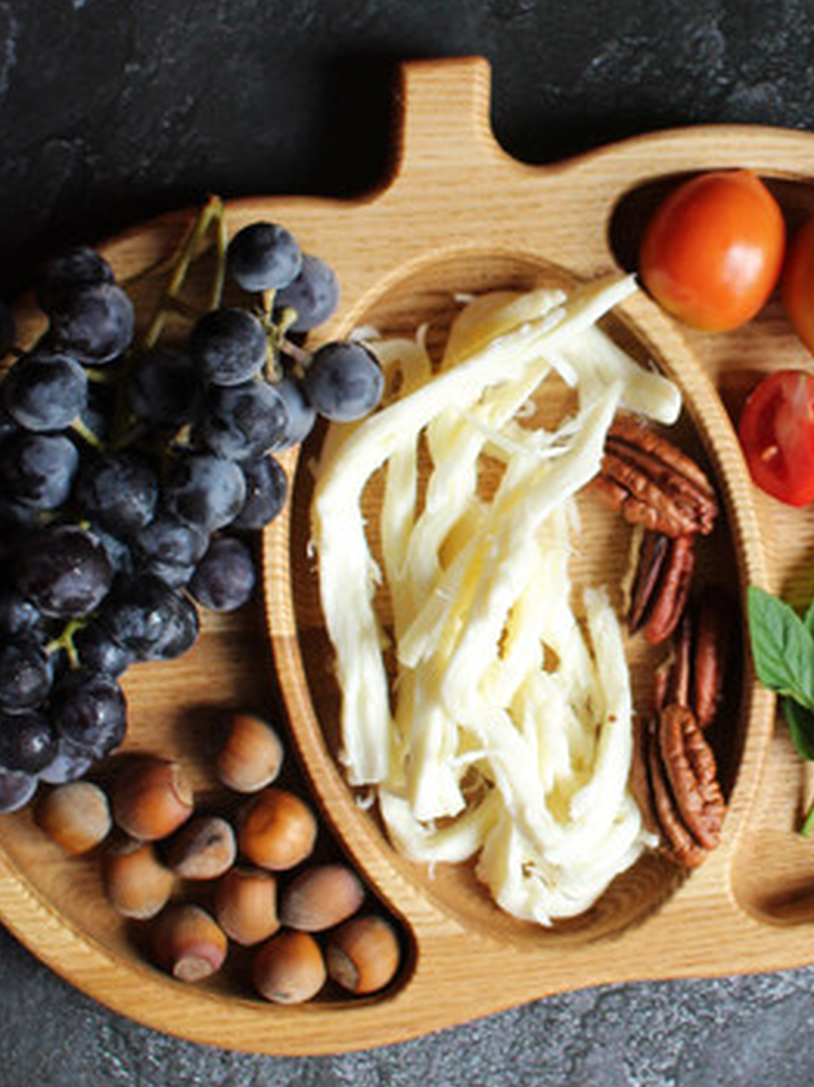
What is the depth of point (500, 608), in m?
0.576
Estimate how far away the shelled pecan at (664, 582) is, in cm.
58.6
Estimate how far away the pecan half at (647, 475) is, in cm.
58.5
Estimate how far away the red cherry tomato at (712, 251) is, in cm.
57.5
